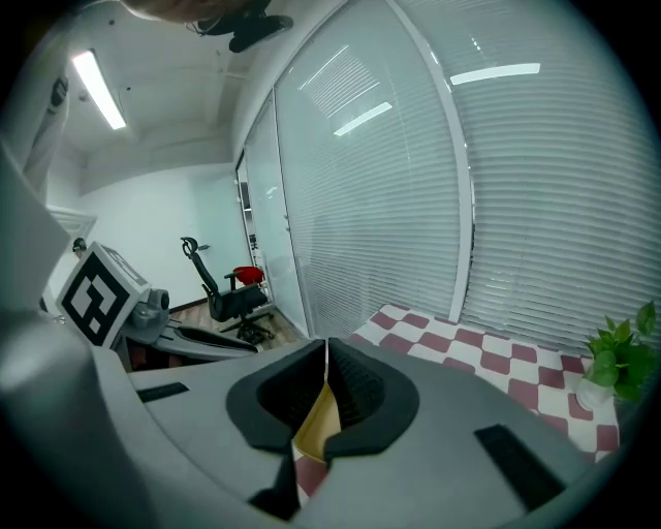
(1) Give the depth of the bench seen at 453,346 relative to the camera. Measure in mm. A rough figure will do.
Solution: 323 millimetres.
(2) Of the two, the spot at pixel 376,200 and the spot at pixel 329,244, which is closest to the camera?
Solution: The spot at pixel 376,200.
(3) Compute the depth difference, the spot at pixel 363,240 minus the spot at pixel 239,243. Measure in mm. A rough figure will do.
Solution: -1862 millimetres.
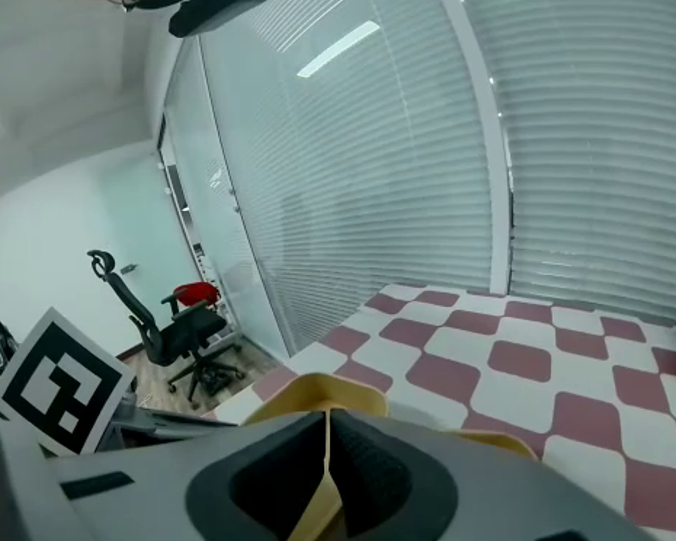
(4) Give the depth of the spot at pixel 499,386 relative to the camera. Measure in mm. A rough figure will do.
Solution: 201 millimetres.
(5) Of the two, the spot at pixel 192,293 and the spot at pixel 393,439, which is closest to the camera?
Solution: The spot at pixel 393,439.
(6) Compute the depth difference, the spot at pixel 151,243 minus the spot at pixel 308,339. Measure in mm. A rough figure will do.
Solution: 1018 millimetres.
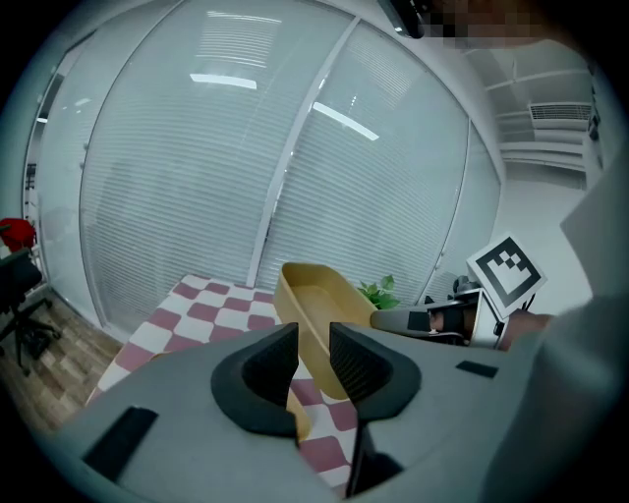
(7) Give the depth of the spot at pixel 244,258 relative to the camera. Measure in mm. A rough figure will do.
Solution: 552 millimetres.
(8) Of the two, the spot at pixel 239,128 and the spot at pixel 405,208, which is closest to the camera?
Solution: The spot at pixel 239,128.
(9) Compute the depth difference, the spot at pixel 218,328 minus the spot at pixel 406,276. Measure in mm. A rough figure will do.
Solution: -492 millimetres.
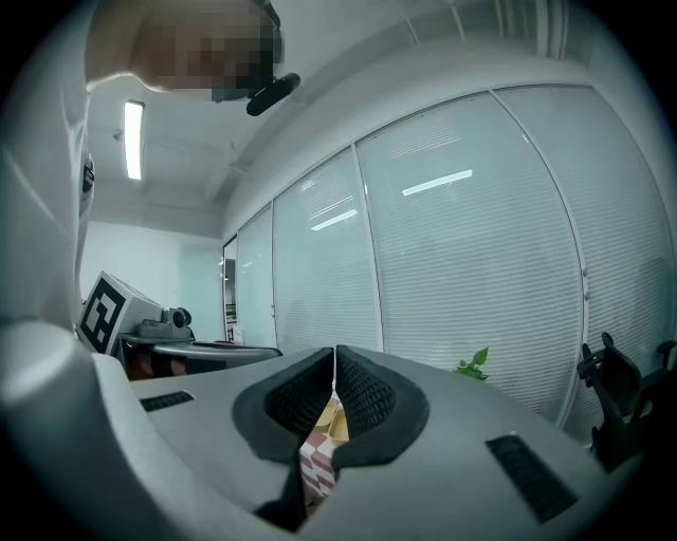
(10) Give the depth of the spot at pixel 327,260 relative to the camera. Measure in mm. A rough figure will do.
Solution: 1138 millimetres.
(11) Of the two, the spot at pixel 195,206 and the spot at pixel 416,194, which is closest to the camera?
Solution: The spot at pixel 416,194.
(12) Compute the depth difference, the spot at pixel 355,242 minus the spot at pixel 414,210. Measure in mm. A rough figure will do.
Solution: 207 millimetres.
